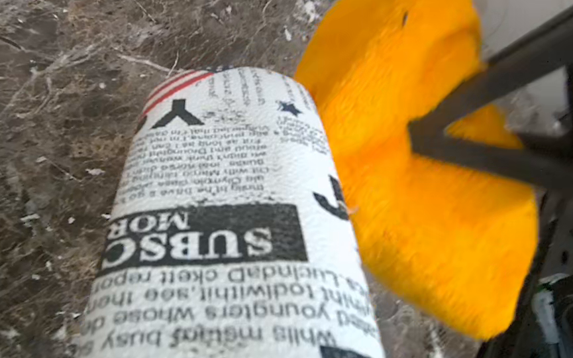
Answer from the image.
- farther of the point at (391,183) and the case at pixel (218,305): The point at (391,183)
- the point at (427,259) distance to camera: 7.4 inches
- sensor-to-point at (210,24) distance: 13.1 inches
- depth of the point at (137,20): 11.8 inches
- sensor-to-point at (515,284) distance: 7.8 inches
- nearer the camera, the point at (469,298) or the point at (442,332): The point at (469,298)
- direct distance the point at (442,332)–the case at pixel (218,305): 11.2 inches
